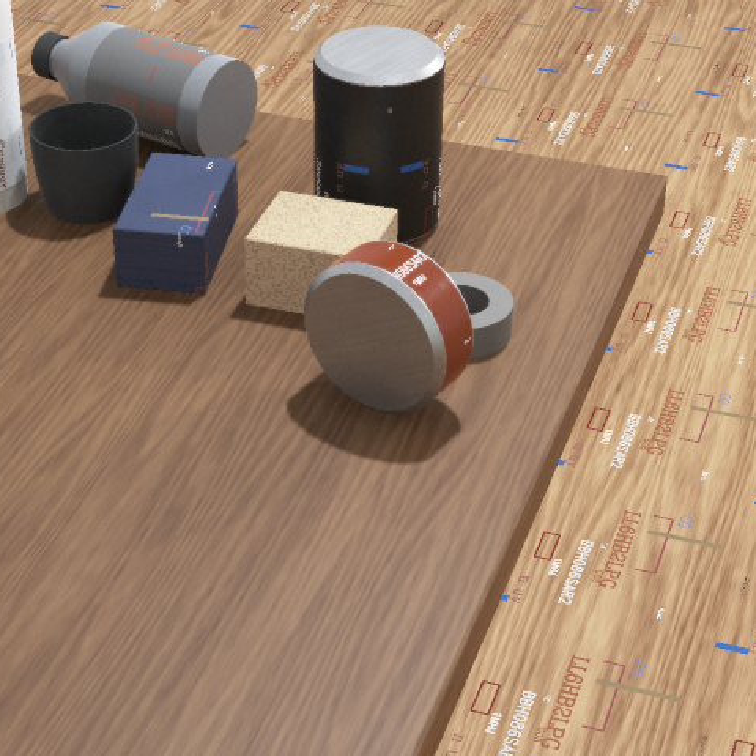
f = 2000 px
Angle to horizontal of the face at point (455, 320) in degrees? 66 deg.
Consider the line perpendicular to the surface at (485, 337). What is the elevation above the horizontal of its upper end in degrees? 0 deg.
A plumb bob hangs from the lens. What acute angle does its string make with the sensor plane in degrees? 34 deg.
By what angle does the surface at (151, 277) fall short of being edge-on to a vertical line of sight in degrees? 0 deg.
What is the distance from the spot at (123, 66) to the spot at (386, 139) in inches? 8 in.
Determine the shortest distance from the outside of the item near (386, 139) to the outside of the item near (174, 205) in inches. 2 in.
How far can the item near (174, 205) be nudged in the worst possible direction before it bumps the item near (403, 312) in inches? 4 in.
